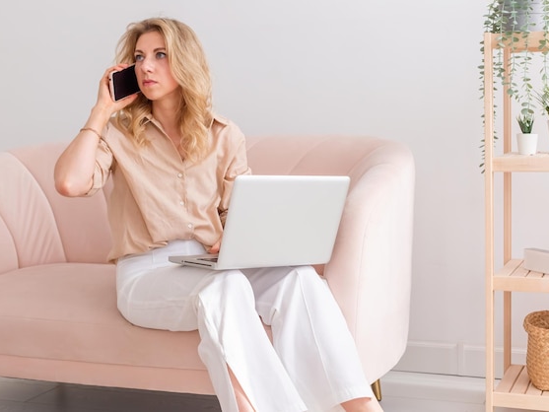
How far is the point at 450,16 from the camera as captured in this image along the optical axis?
287cm

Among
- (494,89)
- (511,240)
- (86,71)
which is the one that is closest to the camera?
(494,89)

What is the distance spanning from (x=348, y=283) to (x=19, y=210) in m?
1.31

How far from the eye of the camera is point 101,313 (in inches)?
88.2

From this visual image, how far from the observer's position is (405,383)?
9.63 ft

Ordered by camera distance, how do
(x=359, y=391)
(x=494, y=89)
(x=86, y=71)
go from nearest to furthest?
(x=359, y=391) < (x=494, y=89) < (x=86, y=71)

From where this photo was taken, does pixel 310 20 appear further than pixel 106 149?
Yes

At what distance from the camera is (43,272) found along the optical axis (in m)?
2.72

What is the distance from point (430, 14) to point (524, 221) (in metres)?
0.77

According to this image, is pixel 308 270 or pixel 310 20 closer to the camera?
pixel 308 270

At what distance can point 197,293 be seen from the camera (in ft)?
6.63

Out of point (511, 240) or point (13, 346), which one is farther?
point (511, 240)

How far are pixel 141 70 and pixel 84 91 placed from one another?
3.82 ft

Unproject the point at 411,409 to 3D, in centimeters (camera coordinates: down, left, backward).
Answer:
(64, -43, -268)

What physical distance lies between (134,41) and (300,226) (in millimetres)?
800

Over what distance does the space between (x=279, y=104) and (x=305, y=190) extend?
48.7 inches

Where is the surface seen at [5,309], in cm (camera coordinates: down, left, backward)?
(28, 73, -232)

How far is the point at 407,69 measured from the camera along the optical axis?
295 centimetres

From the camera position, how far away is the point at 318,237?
205 cm

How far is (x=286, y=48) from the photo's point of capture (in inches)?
123

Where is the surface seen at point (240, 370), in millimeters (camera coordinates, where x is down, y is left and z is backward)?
(368, 75, -1924)

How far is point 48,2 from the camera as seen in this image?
348 cm

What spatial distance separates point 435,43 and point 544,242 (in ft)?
2.50
